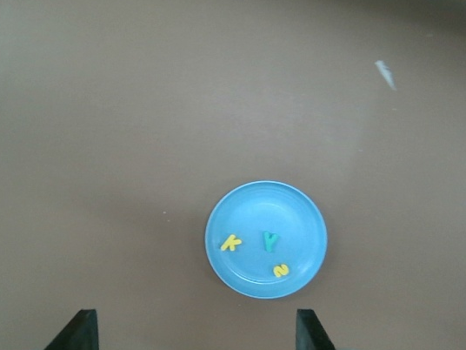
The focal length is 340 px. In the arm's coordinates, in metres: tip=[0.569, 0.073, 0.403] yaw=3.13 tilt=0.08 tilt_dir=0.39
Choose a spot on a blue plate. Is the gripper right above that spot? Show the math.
Blue plate: pixel (277, 222)
Spot straight below the gripper: (231, 197)
Offset right in the picture ≈ 0.077 m
Offset up in the picture ≈ -0.044 m
Picture right, in the arm's axes = (cos(yaw), sin(yaw)) = (cos(3.13), sin(3.13)) = (-1.000, 0.012)
Picture up, in the arm's axes = (-sin(yaw), cos(yaw)) = (-0.012, -1.000)
Move = offset right × picture right + offset up × picture up = 0.077 × (-1.000, 0.012) + (-0.044) × (-0.012, -1.000) = (-0.076, 0.045) m
Target = tip + move = (0.569, 0.073) + (-0.076, 0.045) = (0.493, 0.118) m
Length of the move = √((-0.076)² + 0.045²) = 0.088 m
Lined up (within 0.02 m)? 0.088 ≥ 0.02, so no
